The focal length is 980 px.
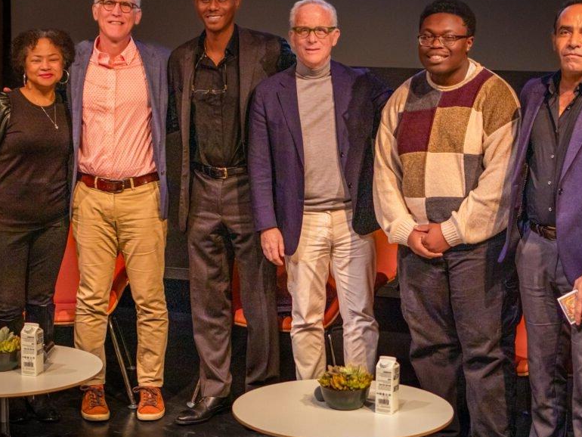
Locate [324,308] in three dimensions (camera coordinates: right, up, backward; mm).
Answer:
(151, -406, -4395)

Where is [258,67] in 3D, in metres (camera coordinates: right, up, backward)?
(-0.14, 0.67, -4.36)

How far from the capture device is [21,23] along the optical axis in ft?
23.0

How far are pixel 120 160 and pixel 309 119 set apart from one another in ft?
2.96

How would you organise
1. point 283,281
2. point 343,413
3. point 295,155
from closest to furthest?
1. point 343,413
2. point 295,155
3. point 283,281

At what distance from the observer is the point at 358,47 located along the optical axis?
5.82 m

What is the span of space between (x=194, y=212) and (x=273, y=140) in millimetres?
536

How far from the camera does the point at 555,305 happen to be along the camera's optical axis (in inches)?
142

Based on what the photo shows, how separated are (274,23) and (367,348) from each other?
2.51 meters

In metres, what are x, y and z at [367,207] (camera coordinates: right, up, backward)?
(0.32, 0.05, -4.13)

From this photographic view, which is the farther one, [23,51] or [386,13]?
[386,13]

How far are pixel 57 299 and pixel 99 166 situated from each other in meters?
1.00

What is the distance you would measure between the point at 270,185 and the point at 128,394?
1308 mm

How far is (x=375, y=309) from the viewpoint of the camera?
20.7 feet

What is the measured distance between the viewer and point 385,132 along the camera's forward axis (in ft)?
13.0

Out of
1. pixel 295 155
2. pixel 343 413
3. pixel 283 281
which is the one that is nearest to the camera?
pixel 343 413

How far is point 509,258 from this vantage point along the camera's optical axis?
3.82 meters

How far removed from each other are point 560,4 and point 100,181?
2.72 meters

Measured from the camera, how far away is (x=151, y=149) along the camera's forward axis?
451 cm

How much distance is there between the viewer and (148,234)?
179 inches

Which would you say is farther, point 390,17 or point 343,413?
point 390,17

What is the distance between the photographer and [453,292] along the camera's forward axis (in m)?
3.86
